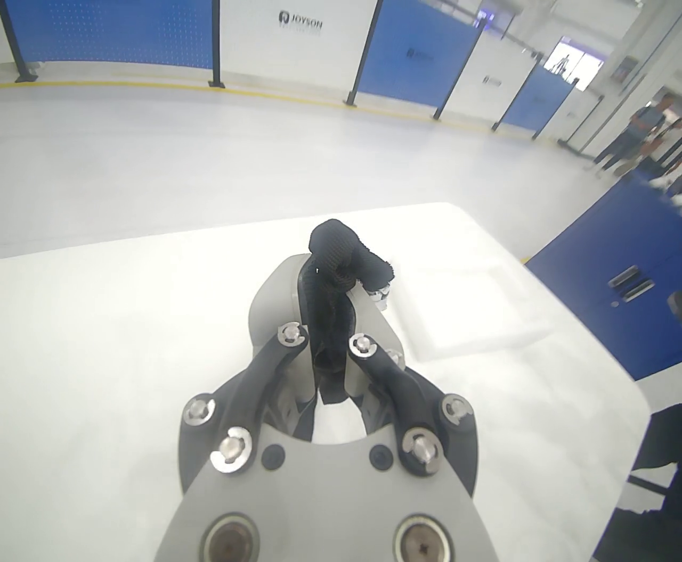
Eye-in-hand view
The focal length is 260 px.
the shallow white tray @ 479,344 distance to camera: 353 mm
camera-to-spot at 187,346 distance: 284 mm
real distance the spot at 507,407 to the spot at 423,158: 2793 mm
